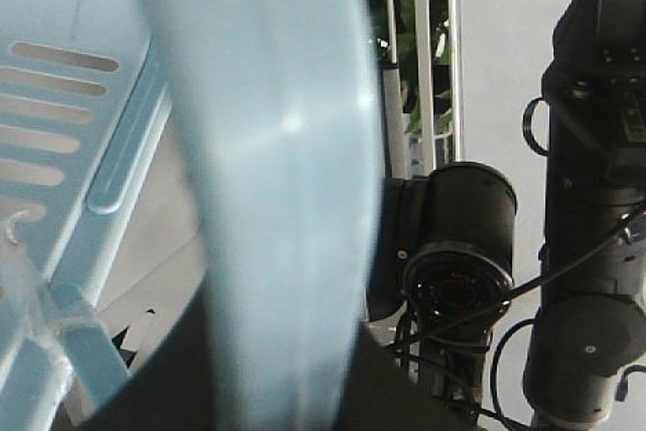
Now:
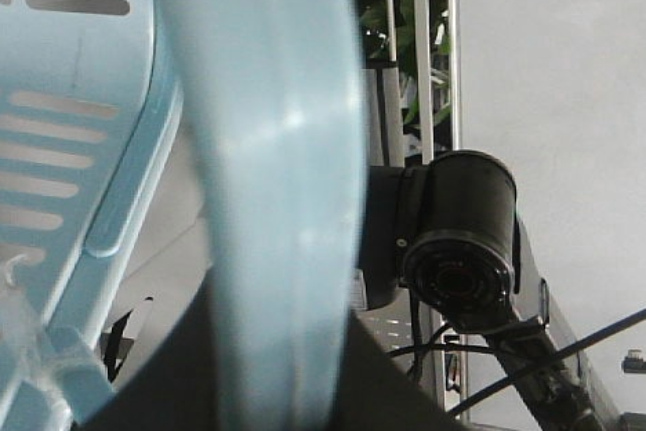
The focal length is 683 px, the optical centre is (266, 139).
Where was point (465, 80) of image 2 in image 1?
[466, 88]
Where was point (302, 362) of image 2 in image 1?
moved
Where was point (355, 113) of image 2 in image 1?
moved
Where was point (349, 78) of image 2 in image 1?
moved
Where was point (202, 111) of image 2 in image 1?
moved
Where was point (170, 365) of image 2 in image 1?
on the gripper
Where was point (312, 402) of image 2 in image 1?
moved
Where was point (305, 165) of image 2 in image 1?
moved
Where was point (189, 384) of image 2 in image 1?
on the gripper
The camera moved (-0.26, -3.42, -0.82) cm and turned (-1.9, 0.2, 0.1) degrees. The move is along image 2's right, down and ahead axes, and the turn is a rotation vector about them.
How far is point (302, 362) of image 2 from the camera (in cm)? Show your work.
Same point in image 1: it moved, so can't triangulate
Depth ~ 7.4 cm
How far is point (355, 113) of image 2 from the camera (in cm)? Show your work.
Same point in image 1: it moved, so can't triangulate
Depth ~ 6.7 cm
